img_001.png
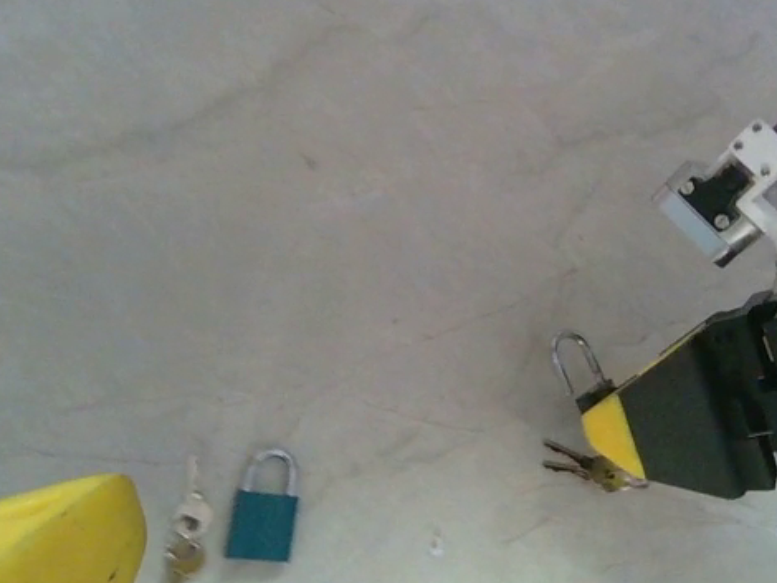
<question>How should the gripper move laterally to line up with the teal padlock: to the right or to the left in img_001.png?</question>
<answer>Left.</answer>
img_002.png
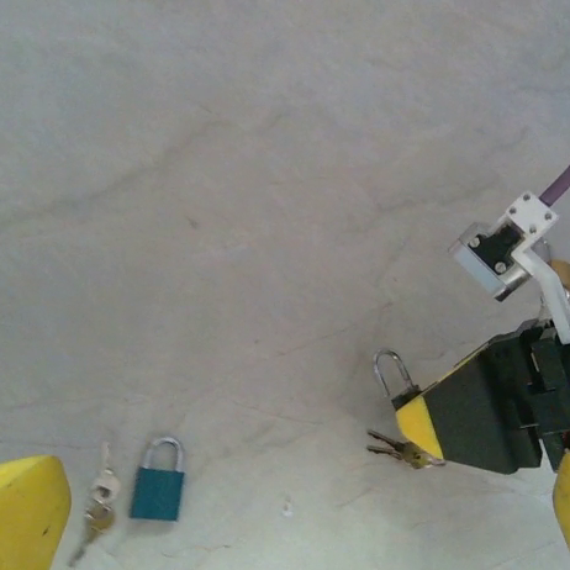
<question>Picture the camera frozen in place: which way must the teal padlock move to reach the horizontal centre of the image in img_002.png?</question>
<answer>Right.</answer>
